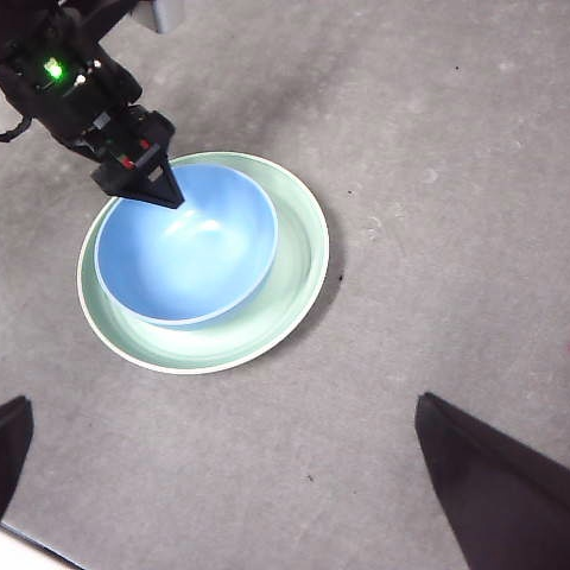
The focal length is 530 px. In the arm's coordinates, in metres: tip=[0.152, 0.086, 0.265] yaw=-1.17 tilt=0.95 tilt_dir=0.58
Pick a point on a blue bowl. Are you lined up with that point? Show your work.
Blue bowl: pixel (182, 266)
Going straight down, the gripper lands at: (320, 543)
Error right in the picture: about -0.092 m
Error up in the picture: about 0.205 m
Picture right, in the arm's axes = (cos(yaw), sin(yaw)) = (cos(-1.17), sin(-1.17)) = (0.390, -0.921)
Picture up, in the arm's axes = (-sin(yaw), cos(yaw)) = (0.921, 0.390)
Move = error right * picture right + error up * picture up = -0.092 * (0.390, -0.921) + 0.205 * (0.921, 0.390) = (0.153, 0.165) m
New position = tip + move = (0.152, 0.086) + (0.153, 0.165) = (0.305, 0.251) m
Length of the move = sqrt(0.153^2 + 0.165^2) = 0.225 m
Lined up (within 0.02 m)? 0.225 >= 0.02, so no
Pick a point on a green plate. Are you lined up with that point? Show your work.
Green plate: pixel (251, 329)
Going straight down, the gripper lands at: (320, 543)
Error right in the picture: about -0.038 m
Error up in the picture: about 0.145 m
Picture right, in the arm's axes = (cos(yaw), sin(yaw)) = (cos(-1.17), sin(-1.17)) = (0.390, -0.921)
Picture up, in the arm's axes = (-sin(yaw), cos(yaw)) = (0.921, 0.390)
Move = error right * picture right + error up * picture up = -0.038 * (0.390, -0.921) + 0.145 * (0.921, 0.390) = (0.119, 0.092) m
New position = tip + move = (0.152, 0.086) + (0.119, 0.092) = (0.271, 0.178) m
Length of the move = sqrt(0.119^2 + 0.092^2) = 0.150 m
Lined up (within 0.02 m)? 0.150 >= 0.02, so no
